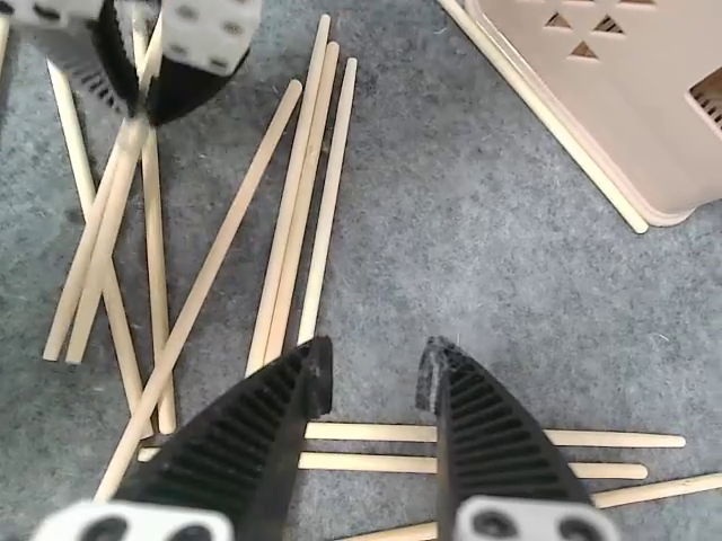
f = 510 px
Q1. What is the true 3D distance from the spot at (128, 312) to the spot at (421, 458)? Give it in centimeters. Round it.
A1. About 12 cm.

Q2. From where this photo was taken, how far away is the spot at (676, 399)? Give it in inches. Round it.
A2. About 9 in.

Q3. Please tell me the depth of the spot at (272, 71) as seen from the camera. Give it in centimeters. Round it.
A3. About 21 cm.

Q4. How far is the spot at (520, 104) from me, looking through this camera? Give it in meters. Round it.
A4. About 0.23 m.

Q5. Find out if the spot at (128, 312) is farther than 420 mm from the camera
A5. Nope.

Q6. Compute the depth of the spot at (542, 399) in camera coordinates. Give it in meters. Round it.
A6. About 0.21 m.

